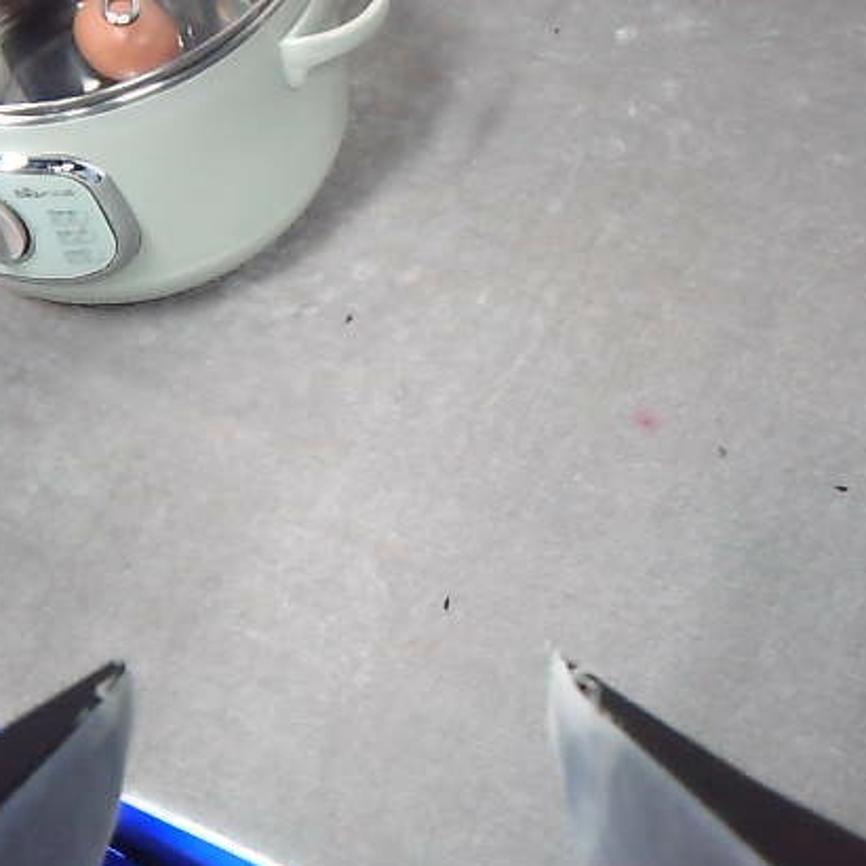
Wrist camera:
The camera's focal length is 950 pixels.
Operator: Find: distance between gripper tips and the reddish-brown egg at (127, 34). Use mm. A rough figure will do. Answer in JSON.
Robot: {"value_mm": 446}
Operator: The pot at (121, 178) sideways from the fingers: how far (mm)? A rough figure will do. Answer in JSON. Positive means left.
Robot: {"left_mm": 100}
Operator: What forward distance along the tool axis separates the fingertips from the pot at (121, 178) (mm)? A rough figure will do. Answer in JSON.
Robot: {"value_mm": 313}
